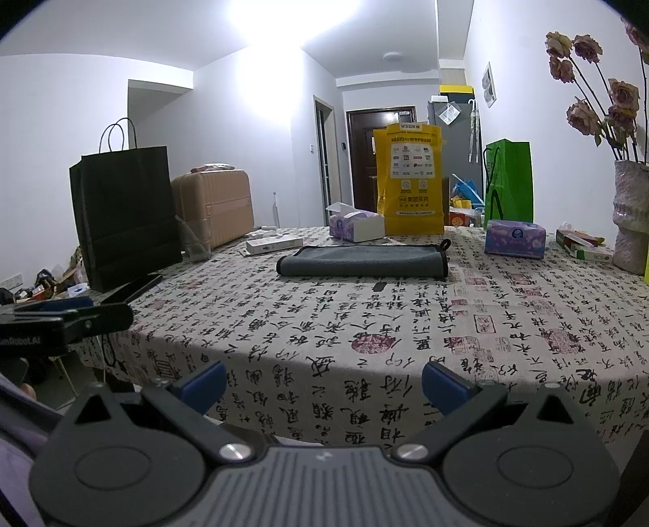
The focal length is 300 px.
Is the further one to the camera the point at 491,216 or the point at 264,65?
the point at 264,65

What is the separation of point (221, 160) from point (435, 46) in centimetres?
307.1

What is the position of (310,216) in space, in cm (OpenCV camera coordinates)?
(-18.7, -89.1, 345.6)

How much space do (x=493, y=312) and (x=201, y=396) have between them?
1.087 ft

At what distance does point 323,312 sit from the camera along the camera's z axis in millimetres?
371

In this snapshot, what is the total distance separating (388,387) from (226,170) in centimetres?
84.1

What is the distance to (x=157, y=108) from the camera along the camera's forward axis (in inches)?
120.15

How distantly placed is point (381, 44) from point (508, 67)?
7.783ft

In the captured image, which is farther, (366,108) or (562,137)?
(366,108)

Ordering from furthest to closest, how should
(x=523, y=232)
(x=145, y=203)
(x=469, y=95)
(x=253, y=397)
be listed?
(x=469, y=95), (x=145, y=203), (x=523, y=232), (x=253, y=397)

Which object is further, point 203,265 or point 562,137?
point 562,137

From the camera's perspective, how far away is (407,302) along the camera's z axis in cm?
37.8

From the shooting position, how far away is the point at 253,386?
295 mm

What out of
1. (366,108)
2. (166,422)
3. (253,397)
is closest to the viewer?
(166,422)

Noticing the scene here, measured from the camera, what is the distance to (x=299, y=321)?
13.94 inches

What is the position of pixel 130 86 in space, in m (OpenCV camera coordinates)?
(-2.119, -2.235, 2.161)

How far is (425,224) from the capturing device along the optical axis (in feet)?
2.522

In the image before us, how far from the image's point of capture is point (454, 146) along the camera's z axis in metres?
2.741

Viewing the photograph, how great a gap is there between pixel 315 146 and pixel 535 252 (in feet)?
11.420

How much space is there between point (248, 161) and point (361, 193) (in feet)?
7.394

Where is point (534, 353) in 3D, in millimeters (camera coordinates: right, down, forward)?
(199, 58, 234)

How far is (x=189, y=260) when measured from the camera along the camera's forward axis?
743 mm

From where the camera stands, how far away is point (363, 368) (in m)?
0.254
